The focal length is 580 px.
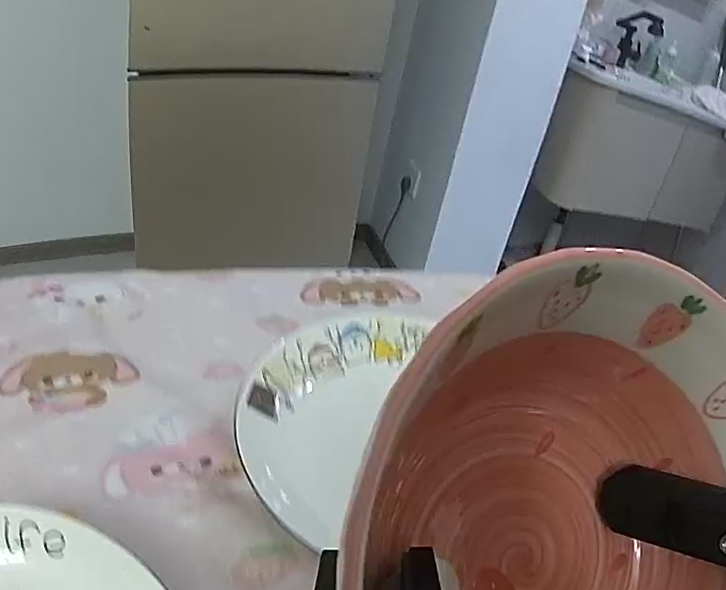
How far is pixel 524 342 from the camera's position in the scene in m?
0.128

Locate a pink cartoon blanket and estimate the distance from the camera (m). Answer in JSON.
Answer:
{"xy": [18, 401], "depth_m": 0.321}

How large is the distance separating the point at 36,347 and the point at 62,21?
1.411 meters

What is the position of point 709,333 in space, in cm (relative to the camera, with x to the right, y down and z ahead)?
(8.0, 0.5, 11.7)

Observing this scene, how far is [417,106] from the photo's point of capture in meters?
1.646

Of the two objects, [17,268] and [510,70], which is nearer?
[510,70]

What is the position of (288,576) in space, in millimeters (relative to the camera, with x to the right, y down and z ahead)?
(-38, 136, 258)

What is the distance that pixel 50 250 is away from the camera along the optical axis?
1731 millimetres

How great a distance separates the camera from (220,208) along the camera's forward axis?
1272 mm

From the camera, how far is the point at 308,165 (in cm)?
127.0

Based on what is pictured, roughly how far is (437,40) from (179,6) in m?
0.766

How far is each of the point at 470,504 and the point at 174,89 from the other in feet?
3.729

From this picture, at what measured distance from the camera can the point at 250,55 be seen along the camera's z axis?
108.6 cm

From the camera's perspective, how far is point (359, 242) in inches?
80.47

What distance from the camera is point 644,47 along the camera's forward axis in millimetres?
1734

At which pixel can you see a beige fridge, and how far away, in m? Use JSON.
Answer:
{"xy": [263, 25], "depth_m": 1.056}

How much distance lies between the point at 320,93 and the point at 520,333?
114.4 cm
